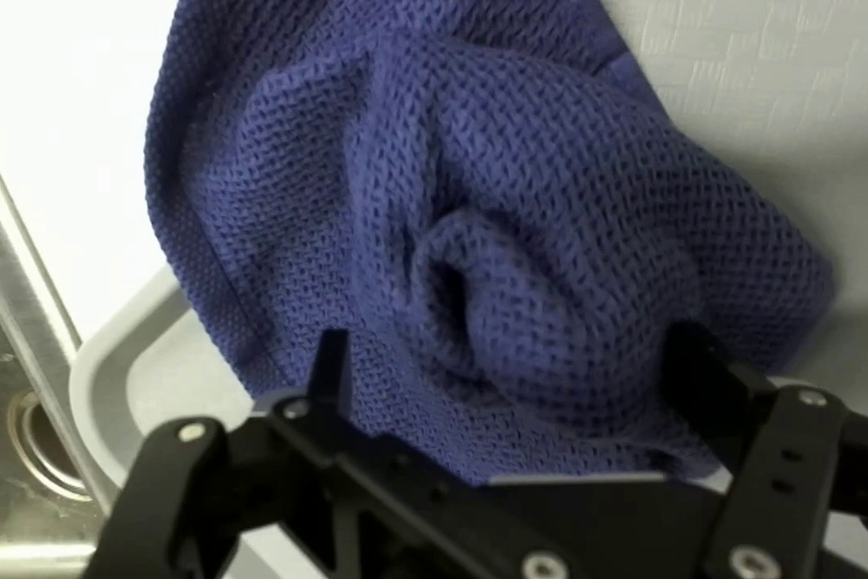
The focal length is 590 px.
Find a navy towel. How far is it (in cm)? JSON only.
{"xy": [434, 187], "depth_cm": 15.4}
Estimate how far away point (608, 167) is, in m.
0.145
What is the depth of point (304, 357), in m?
0.250
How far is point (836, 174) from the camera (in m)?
0.182
